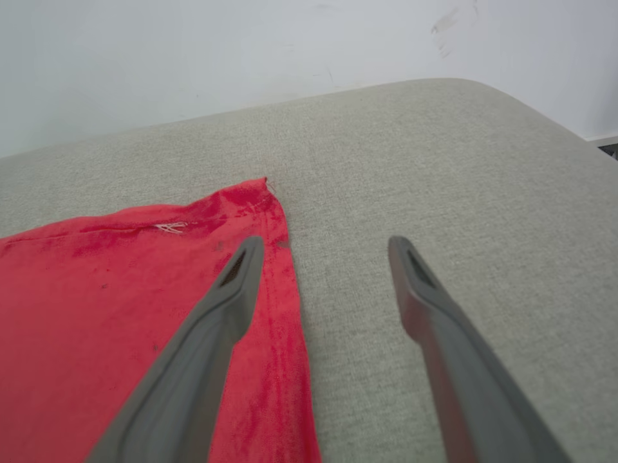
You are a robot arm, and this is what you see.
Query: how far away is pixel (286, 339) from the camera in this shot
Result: 6.0 inches.
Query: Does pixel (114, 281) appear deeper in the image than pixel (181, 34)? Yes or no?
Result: No.
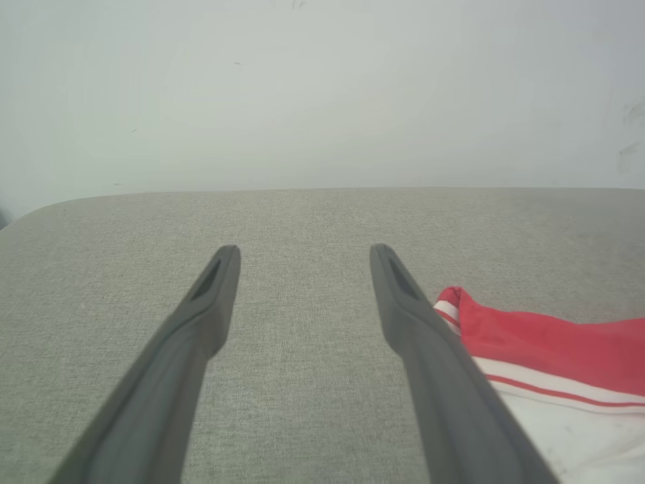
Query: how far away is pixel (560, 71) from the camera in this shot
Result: 24.4 inches.
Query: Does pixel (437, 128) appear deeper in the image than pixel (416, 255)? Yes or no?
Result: Yes.
